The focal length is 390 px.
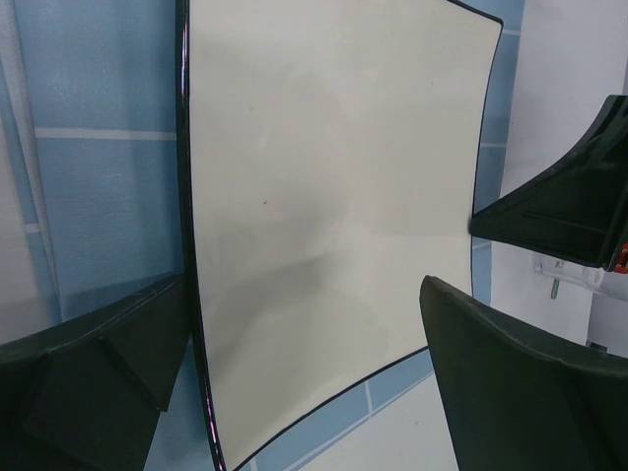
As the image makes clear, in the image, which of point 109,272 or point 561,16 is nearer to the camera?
point 109,272

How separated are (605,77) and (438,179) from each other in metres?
0.422

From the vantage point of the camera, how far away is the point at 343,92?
0.181 metres

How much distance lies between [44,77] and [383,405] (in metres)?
0.243

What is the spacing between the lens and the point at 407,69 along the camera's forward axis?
0.208 meters

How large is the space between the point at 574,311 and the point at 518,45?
1.483 feet

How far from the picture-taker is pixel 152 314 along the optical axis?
0.114m

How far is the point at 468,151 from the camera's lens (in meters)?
0.264

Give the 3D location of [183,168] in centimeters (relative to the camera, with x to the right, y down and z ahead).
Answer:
(-4.7, -2.4, 14.0)

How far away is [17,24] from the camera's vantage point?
4.24 inches

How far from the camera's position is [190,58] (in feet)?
0.441

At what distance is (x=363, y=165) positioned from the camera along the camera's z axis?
0.199 m

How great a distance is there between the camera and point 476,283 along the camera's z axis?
1.054 ft

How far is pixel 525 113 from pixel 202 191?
0.322m

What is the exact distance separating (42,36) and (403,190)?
0.175m

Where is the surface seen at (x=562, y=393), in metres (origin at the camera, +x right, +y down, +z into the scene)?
(0.040, 0.026, 0.061)

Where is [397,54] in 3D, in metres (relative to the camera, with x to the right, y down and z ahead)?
(0.044, -0.095, 0.201)

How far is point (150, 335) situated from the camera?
0.112 m

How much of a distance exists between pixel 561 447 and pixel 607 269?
0.720 feet

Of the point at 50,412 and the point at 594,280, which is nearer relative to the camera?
the point at 50,412

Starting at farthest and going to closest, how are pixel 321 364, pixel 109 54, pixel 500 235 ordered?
1. pixel 500 235
2. pixel 321 364
3. pixel 109 54

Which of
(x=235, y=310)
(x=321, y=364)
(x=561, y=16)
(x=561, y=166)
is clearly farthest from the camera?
(x=561, y=16)

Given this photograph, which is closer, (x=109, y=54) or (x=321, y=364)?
(x=109, y=54)
